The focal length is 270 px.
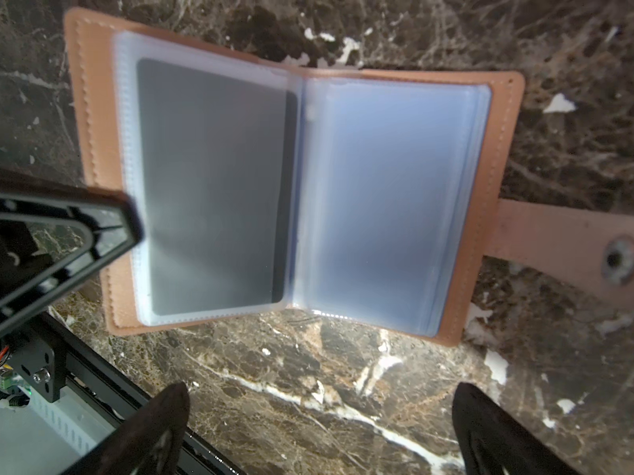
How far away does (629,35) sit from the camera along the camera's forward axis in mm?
87

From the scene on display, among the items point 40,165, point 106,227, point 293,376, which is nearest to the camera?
point 106,227

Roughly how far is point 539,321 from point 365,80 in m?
0.12

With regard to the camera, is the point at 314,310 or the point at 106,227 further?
the point at 314,310

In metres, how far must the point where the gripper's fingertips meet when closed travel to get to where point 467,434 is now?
0.05

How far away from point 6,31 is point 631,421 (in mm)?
420

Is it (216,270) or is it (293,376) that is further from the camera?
(293,376)

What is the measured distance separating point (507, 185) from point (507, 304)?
0.151 ft

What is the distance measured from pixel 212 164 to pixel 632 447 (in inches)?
7.61

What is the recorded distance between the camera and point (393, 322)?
121 mm

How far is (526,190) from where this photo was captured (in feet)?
0.34

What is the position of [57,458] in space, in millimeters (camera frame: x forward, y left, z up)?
(288, 286, -228)

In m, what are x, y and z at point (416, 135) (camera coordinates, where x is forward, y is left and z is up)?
(0.105, -0.039, 0.037)

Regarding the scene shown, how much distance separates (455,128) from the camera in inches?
3.97

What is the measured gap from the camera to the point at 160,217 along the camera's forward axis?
0.10m

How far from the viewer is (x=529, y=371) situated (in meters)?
0.11

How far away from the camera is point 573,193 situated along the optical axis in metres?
0.10

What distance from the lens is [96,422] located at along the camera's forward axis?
248 millimetres

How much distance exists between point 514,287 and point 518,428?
2.16 inches

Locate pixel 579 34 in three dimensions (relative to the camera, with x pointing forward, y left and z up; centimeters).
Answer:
(9.1, -8.8, 6.4)

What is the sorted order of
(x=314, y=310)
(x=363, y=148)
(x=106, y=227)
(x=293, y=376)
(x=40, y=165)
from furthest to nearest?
(x=40, y=165) → (x=293, y=376) → (x=314, y=310) → (x=363, y=148) → (x=106, y=227)

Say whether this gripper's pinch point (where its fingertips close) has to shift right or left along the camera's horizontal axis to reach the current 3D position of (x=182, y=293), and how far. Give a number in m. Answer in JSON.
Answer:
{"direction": "left", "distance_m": 0.055}

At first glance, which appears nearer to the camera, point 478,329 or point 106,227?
point 106,227

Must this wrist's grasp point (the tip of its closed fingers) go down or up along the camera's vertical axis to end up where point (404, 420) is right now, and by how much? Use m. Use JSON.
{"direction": "down", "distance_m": 0.036}

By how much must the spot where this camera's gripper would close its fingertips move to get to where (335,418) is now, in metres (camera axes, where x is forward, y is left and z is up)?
(0.058, -0.009, -0.045)

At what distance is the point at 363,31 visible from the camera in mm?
114

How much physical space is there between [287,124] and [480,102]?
7.3cm
